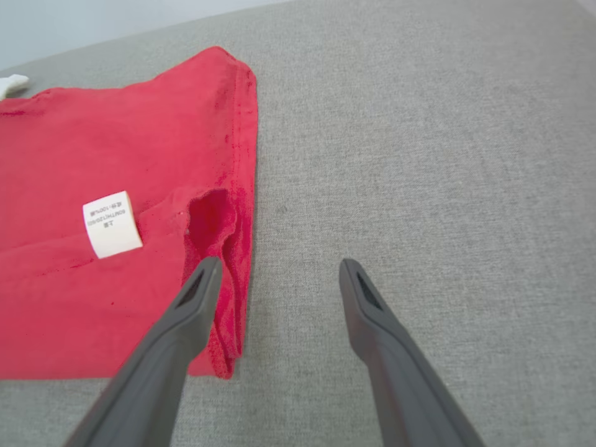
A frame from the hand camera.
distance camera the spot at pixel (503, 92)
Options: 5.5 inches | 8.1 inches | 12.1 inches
8.1 inches
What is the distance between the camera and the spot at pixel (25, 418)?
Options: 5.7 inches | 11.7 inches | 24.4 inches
5.7 inches
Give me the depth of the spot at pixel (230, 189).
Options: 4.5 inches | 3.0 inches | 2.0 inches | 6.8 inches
6.8 inches
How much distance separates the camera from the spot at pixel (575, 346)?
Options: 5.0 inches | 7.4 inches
5.0 inches
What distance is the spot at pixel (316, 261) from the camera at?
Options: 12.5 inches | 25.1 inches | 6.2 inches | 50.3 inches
6.2 inches
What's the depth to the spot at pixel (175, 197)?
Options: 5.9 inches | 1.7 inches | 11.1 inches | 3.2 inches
5.9 inches
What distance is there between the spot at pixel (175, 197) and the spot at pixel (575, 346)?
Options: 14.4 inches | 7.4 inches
7.4 inches
